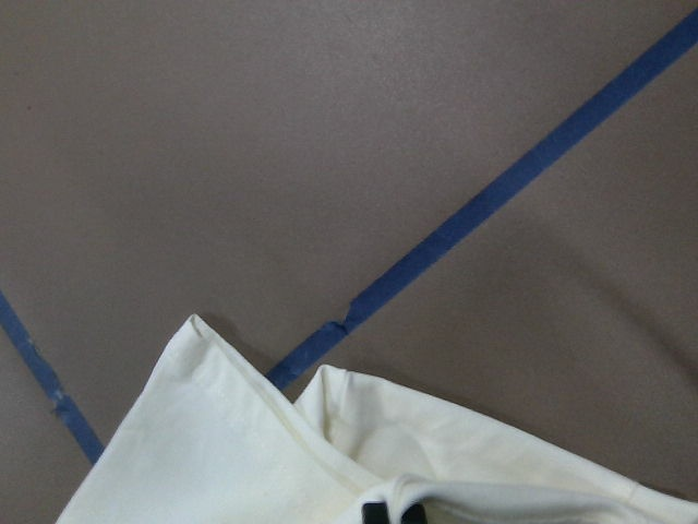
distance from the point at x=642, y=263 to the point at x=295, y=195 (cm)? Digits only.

14.0

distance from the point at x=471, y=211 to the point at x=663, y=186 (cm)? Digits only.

7.0

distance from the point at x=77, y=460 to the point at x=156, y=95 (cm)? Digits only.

17.6

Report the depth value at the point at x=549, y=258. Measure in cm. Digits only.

19.4

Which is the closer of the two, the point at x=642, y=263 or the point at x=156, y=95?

point at x=642, y=263

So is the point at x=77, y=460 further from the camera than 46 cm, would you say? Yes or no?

No

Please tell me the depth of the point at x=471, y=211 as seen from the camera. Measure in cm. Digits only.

20.2

